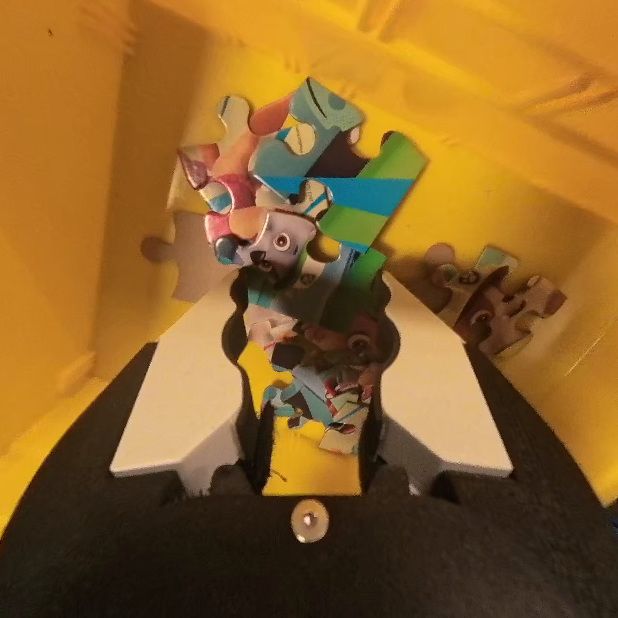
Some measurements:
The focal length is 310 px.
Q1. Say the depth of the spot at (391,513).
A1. I'd say 0.051m.

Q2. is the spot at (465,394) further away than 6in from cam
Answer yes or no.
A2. No.

